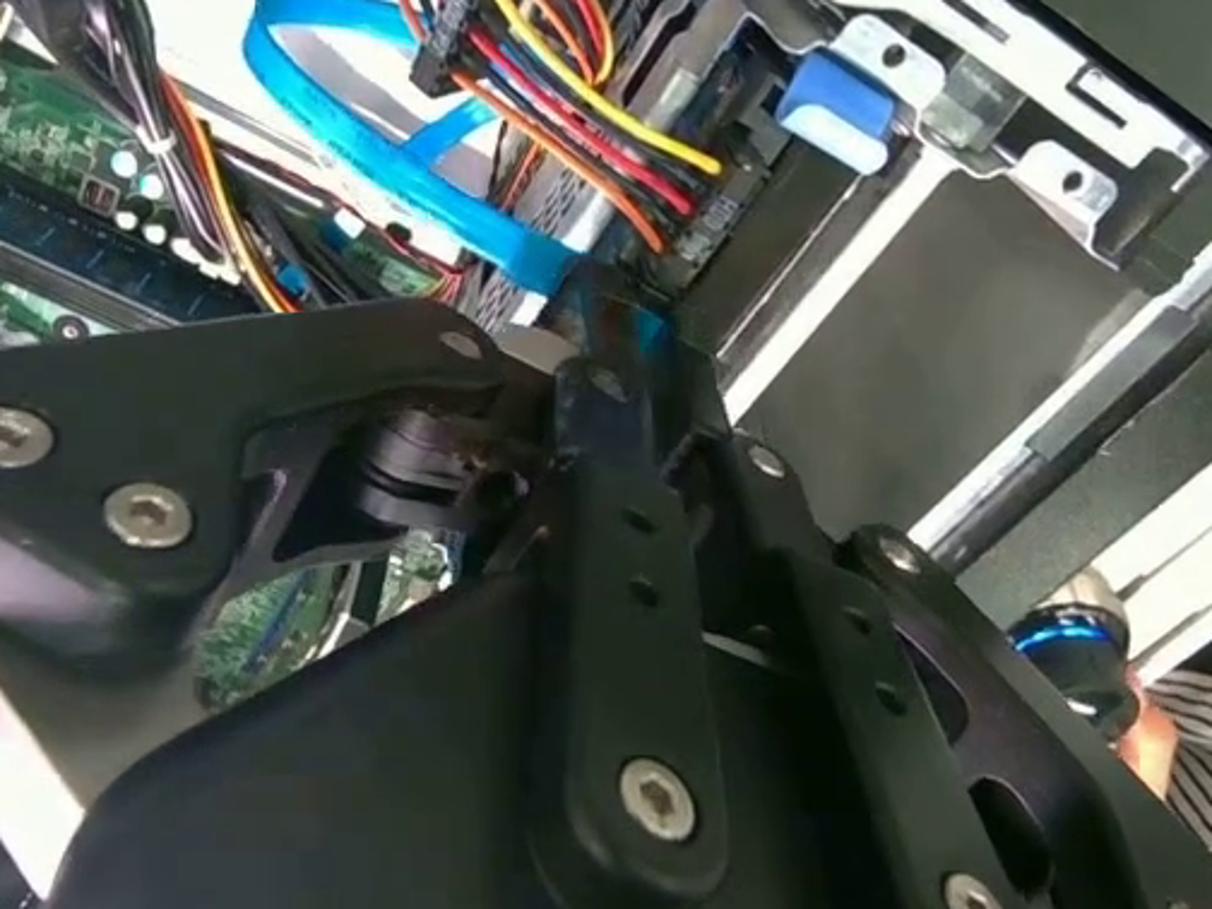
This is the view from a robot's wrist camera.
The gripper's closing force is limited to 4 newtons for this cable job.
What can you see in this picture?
Black gripper, blue cable, coloured wires, green circuit boards, metal computer case, part of a hand

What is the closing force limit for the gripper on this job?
The gripper's closing force is limited to 4 newtons.

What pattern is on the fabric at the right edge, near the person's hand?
It has dark and light stripes.

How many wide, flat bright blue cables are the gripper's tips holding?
Just one

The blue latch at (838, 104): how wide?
0.7in

